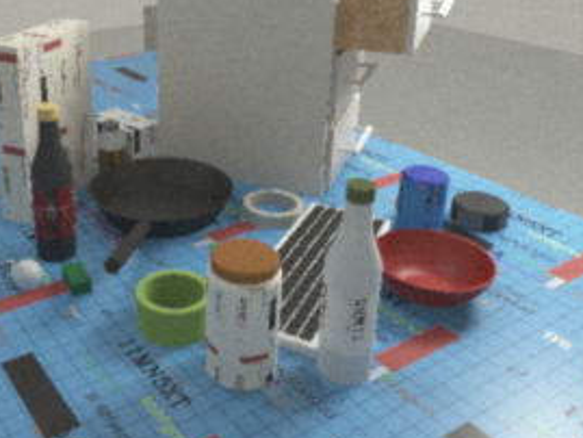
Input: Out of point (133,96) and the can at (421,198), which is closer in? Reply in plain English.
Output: The can at (421,198) is closest.
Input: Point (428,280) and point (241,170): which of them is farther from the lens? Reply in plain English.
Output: Probably point (241,170).
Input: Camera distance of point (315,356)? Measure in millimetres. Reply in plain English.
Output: That's 869 millimetres.
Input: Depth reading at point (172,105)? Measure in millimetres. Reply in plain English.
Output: The depth is 1254 millimetres.
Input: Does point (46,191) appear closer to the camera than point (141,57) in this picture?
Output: yep
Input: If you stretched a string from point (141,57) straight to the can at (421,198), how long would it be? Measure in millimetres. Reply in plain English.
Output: About 1211 millimetres, straight-line.
